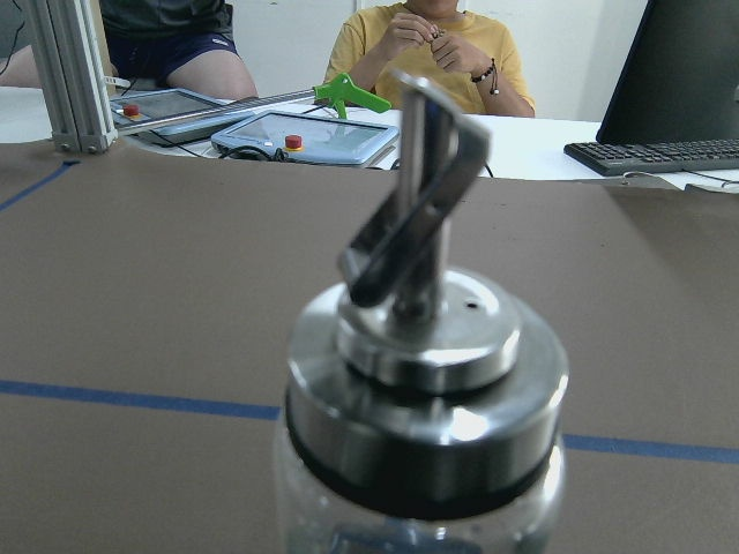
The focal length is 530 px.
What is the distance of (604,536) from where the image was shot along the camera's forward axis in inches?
9.68

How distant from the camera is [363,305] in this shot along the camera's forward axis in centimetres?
9.1

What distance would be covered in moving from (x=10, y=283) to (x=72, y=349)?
0.11 m

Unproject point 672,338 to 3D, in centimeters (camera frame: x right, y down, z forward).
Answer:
(21.4, 4.5, 37.8)

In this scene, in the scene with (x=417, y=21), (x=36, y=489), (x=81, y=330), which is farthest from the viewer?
(x=417, y=21)

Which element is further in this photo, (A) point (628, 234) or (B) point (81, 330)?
(A) point (628, 234)

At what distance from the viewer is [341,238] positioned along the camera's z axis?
0.49m

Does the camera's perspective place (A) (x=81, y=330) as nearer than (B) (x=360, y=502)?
No

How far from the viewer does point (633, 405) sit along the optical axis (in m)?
0.32

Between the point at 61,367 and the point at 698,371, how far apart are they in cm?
40.5

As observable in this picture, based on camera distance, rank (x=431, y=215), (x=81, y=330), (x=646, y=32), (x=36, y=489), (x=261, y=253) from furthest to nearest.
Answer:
(x=646, y=32) → (x=261, y=253) → (x=81, y=330) → (x=36, y=489) → (x=431, y=215)

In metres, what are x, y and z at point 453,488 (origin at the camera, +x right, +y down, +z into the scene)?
(0.013, 0.034, 0.086)

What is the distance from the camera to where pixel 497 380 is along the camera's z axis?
9.1 cm

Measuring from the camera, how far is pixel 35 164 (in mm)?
608

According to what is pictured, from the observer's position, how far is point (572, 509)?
0.26 m

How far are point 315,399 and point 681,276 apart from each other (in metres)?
0.46

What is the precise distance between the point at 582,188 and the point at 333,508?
598 millimetres

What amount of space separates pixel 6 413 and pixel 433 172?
31.1cm

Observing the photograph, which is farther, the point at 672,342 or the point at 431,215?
the point at 672,342

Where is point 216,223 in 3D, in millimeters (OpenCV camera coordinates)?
(-146, -49, 505)

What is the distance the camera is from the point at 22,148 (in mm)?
654

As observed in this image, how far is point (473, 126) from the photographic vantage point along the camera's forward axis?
0.255ft

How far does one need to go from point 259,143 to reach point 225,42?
2.559 feet
